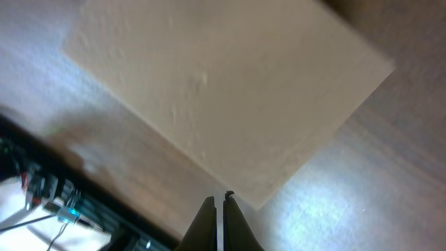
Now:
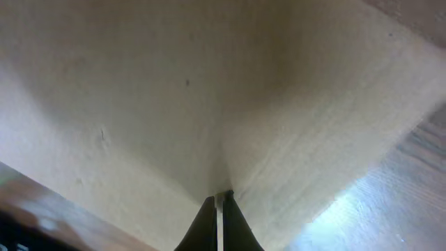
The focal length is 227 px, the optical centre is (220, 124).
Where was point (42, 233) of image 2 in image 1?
[84, 175]
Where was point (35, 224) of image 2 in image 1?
[80, 167]
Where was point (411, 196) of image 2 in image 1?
[373, 178]
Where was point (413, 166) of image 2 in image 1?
[377, 156]
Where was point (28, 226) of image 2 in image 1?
[73, 168]
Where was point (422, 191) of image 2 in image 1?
[381, 175]
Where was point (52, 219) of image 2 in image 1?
[96, 164]
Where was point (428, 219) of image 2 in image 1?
[382, 197]
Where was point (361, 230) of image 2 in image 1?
[336, 200]
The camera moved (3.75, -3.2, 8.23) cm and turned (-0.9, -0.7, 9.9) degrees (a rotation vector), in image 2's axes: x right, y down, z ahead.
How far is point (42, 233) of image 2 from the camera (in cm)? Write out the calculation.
In image 1: (84, 175)
Lens distortion: small
Without the rotation = (84, 175) rotated by (0.9, 0.7, -9.9) degrees = (99, 193)
Disparity in x = 99 - 42 = 57 px
Pixels from centre = 99 - 220 = -121 px
Depth = (focal length * move right - pixels from centre * move ahead) / disparity = (227 * 3.75 - (-121) * 8.23) / 57 = (851.25 - (-995.83)) / 57 = 1847.08 / 57 = 32.4 cm
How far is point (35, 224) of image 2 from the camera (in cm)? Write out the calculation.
In image 1: (80, 167)
Lens distortion: small
Without the rotation = (80, 167) rotated by (0.9, 0.7, -9.9) degrees = (93, 186)
Disparity in x = 93 - 35 = 58 px
Pixels from centre = 93 - 220 = -127 px
Depth = (focal length * move right - pixels from centre * move ahead) / disparity = (227 * 3.75 - (-127) * 8.23) / 58 = (851.25 - (-1045.21)) / 58 = 1896.46 / 58 = 32.7 cm
